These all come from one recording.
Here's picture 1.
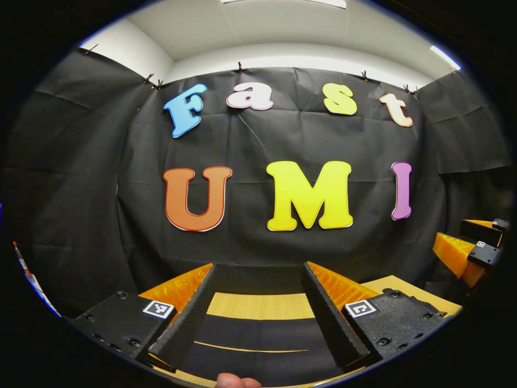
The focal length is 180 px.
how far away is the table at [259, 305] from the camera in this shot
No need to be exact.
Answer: It's about 0.54 m away.
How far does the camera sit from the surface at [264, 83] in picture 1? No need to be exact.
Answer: Somewhere near 0.80 m.
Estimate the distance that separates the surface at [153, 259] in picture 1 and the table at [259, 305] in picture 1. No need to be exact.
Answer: That's roughly 0.56 m.
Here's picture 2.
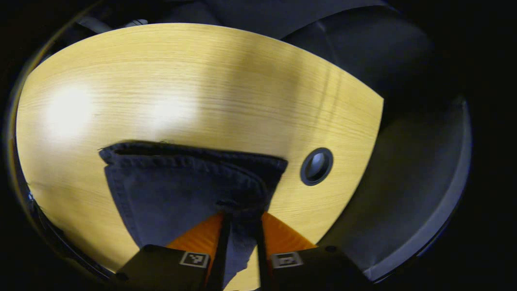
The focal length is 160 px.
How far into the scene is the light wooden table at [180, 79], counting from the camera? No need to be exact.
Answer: Somewhere near 0.12 m.
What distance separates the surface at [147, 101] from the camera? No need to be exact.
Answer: Depth: 0.11 m.
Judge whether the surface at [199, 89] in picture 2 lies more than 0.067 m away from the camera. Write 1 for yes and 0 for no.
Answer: 1
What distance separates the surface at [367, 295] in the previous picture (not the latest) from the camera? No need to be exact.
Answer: Estimated at 0.07 m.
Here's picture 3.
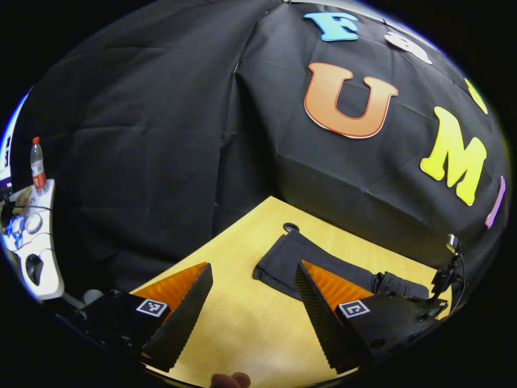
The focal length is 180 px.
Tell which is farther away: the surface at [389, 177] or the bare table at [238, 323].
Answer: Farther: the surface at [389, 177]
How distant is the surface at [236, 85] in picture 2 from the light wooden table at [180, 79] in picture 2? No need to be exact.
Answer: Close to 0.05 m.
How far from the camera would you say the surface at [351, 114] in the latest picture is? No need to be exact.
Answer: 0.45 m or so.
